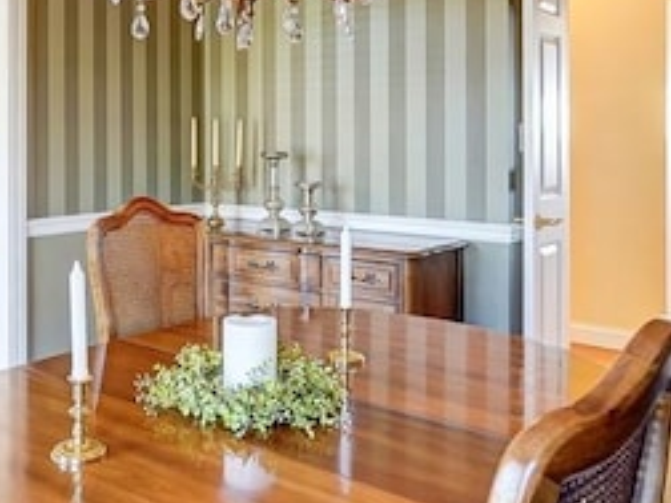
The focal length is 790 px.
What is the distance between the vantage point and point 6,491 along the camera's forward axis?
1196 millimetres

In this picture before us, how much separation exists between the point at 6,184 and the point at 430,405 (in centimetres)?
233

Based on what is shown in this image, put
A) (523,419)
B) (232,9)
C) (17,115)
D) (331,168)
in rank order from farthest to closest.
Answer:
(331,168)
(17,115)
(232,9)
(523,419)

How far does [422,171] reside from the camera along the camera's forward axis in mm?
3720

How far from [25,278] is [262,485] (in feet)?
8.04

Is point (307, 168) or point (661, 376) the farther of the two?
point (307, 168)

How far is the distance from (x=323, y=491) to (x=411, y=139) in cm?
262

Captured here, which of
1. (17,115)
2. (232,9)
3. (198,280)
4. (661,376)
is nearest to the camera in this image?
(661,376)

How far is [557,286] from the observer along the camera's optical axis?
385 cm

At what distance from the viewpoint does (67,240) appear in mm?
3604

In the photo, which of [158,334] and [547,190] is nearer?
[158,334]

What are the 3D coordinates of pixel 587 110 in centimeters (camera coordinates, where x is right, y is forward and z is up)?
(156, 545, 94)

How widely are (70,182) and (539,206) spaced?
2.09 meters

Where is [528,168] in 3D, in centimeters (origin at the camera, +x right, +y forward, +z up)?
(77, 352, 36)

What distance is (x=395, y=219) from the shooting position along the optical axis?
3.81 m

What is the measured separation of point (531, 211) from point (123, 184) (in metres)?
1.90

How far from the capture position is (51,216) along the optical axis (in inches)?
139

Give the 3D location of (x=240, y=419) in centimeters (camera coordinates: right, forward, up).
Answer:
(-18, 148, -30)

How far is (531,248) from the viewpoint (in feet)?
11.7

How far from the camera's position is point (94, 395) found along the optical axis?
5.43ft

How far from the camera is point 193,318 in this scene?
2.57 meters

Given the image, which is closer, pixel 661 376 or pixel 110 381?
pixel 661 376

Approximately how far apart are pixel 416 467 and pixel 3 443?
0.71m
